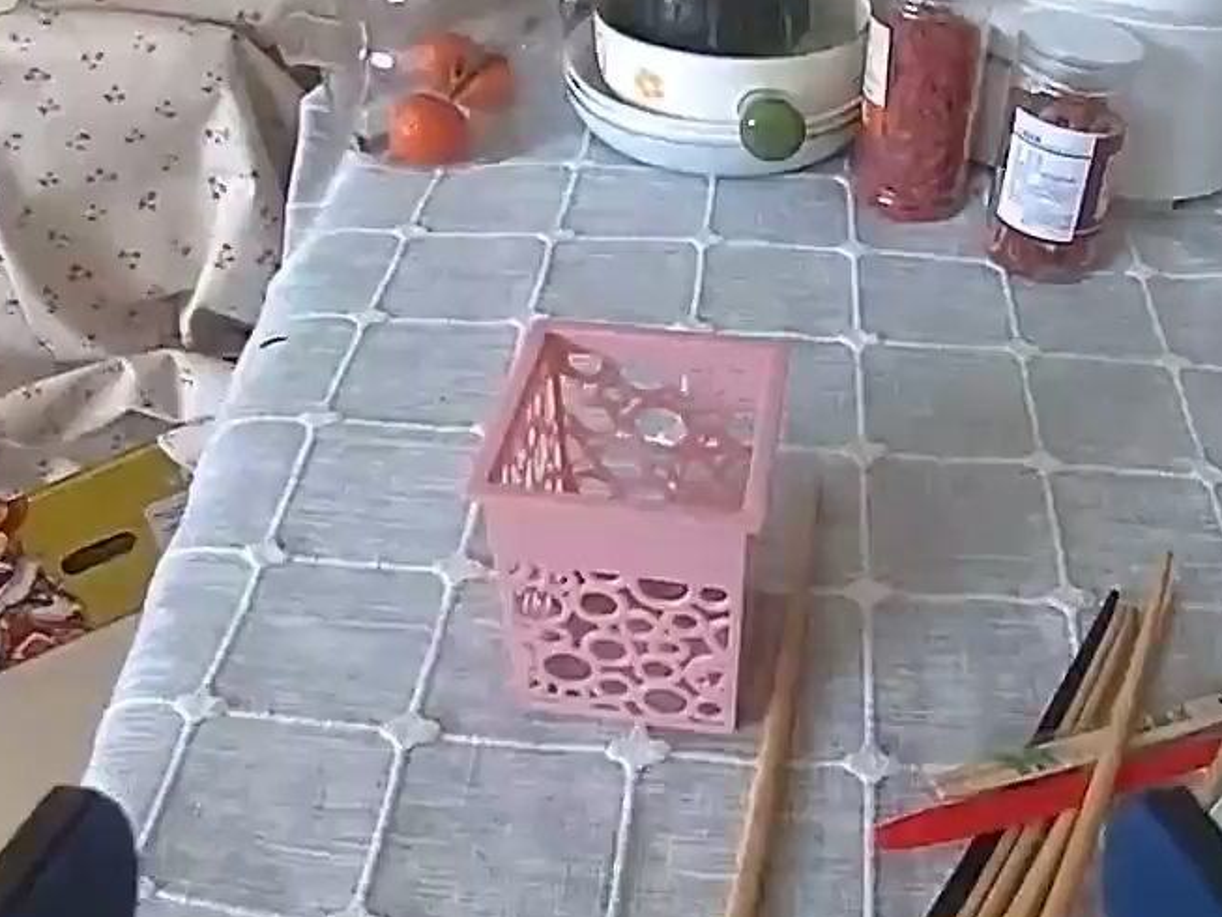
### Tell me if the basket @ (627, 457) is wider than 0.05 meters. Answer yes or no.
yes

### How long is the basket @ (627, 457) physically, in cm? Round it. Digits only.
12

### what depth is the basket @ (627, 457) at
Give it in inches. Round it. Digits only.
14

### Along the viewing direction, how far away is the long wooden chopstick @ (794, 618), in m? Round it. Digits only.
0.37

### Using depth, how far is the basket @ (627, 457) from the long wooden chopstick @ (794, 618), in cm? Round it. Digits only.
8

